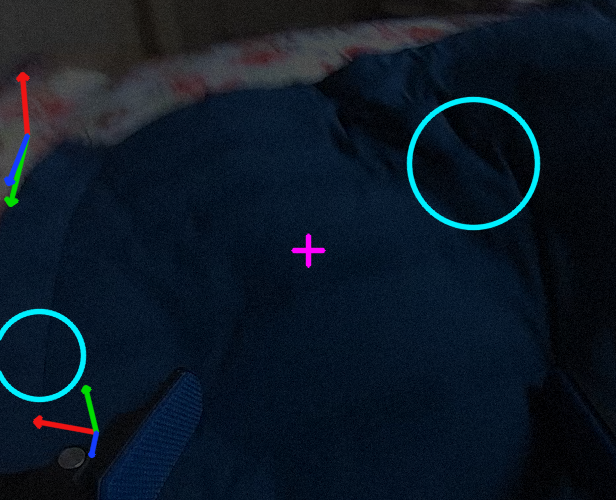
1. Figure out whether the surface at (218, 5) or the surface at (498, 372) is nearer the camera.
the surface at (498, 372)
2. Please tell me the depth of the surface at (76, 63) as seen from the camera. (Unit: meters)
0.948 m
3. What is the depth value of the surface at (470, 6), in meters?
0.740 m
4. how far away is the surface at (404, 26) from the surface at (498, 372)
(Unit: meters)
0.588 m
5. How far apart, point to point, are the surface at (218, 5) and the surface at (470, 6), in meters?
0.754 m
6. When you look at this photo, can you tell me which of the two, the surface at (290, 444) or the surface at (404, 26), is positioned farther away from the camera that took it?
the surface at (404, 26)
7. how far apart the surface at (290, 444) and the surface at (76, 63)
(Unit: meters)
1.227 m
